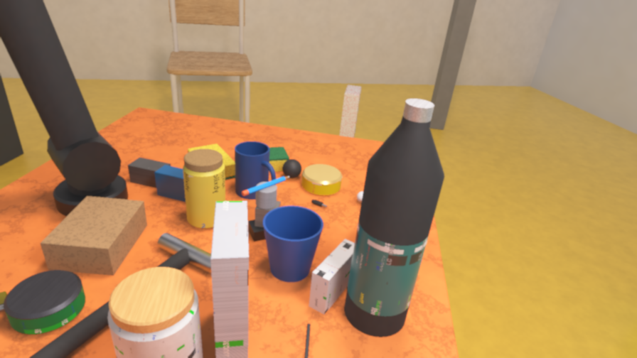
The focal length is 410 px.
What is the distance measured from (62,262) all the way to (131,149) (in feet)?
1.366

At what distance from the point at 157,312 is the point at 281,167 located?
21.51 inches

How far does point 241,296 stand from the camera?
423mm

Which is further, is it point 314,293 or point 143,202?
point 143,202

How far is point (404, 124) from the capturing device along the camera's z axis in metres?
0.436

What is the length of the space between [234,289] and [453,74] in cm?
266.5

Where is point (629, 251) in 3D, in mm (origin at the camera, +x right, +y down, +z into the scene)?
(1389, 325, 1822)

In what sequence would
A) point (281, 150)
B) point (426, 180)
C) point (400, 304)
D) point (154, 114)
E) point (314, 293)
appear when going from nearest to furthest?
point (426, 180) → point (400, 304) → point (314, 293) → point (281, 150) → point (154, 114)

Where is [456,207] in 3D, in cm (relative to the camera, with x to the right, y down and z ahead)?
(68.4, 14.0, 202.8)

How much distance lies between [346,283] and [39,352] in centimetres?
38.9

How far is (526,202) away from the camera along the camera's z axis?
2127mm

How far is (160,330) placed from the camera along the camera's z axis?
0.395 metres

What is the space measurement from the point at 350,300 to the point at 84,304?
0.358m

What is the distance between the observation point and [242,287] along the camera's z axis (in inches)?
16.41

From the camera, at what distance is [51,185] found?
2.608ft

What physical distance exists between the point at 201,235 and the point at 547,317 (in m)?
1.301

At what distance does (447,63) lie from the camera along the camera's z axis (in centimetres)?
272.2

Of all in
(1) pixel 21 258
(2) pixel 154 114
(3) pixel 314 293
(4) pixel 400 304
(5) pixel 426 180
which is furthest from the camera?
(2) pixel 154 114

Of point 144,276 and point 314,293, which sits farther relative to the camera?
point 314,293

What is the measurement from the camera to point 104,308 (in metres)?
0.515

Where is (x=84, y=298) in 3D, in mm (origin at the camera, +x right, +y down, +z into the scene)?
(-312, 160, 543)

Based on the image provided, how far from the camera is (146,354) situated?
400 mm
